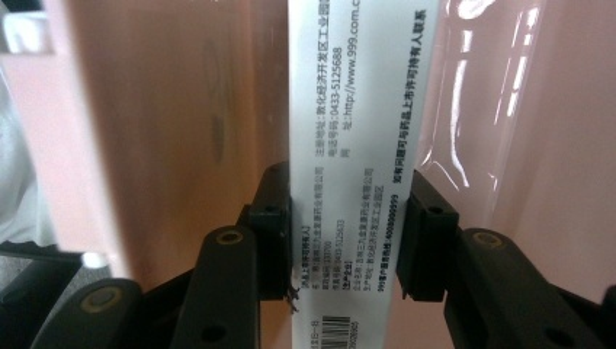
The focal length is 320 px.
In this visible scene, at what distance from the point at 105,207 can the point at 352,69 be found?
5.4 cm

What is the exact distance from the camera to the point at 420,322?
22.3 centimetres

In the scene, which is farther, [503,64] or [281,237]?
[503,64]

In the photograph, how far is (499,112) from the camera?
0.17m

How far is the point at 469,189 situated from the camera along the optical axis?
7.45 inches

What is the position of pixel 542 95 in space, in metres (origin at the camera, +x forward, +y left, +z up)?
(0.165, -0.124, 0.042)

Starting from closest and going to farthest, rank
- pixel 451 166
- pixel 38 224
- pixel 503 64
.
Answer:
pixel 503 64 → pixel 451 166 → pixel 38 224

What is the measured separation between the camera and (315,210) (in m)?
0.08

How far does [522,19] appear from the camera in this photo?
0.15 metres

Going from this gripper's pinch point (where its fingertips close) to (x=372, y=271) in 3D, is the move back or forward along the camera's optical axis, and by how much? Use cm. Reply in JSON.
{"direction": "back", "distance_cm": 2.8}

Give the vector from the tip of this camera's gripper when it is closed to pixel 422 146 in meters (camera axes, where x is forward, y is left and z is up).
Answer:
(0.067, -0.056, 0.022)

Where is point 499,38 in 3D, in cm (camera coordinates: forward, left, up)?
(15.8, -9.7, 6.9)

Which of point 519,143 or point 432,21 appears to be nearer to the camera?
point 432,21

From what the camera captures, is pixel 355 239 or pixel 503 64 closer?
pixel 355 239

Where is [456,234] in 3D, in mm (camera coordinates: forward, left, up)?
(74, -35, -14)

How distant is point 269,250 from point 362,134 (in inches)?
1.39

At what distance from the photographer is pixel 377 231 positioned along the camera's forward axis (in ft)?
0.26

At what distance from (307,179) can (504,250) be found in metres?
0.05

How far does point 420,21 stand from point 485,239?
0.05 m

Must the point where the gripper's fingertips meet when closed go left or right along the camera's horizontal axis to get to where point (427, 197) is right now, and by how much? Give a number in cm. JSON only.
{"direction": "right", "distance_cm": 2.2}

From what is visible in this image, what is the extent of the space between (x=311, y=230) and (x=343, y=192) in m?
0.01

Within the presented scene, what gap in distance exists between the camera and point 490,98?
0.555 ft

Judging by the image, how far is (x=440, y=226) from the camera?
0.07m

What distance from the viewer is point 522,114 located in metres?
0.17

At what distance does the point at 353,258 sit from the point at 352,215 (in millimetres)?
12

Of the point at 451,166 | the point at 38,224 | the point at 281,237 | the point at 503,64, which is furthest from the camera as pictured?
the point at 38,224

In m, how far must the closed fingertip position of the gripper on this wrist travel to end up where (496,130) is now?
0.12
